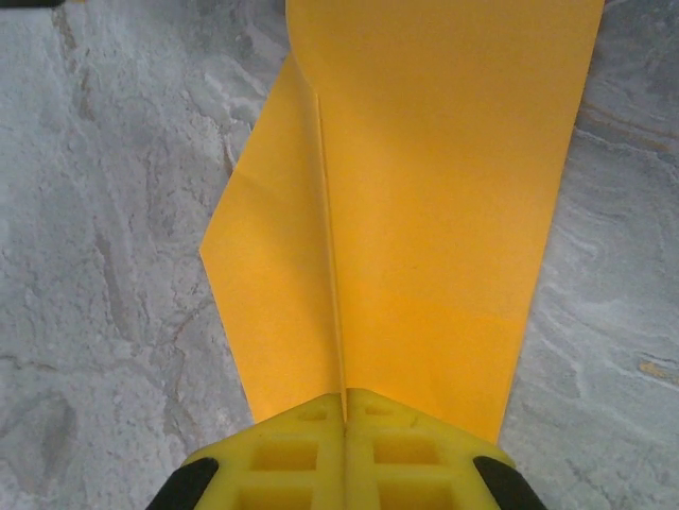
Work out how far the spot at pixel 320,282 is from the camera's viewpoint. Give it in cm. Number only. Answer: 11.4
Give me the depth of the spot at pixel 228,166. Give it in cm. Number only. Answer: 14.2
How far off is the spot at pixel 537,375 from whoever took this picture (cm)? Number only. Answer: 9.1
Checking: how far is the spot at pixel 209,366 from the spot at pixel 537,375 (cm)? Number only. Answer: 8.7
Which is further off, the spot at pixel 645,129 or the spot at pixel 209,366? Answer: spot at pixel 209,366
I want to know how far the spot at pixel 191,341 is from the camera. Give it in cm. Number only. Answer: 12.5
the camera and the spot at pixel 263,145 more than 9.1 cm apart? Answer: yes
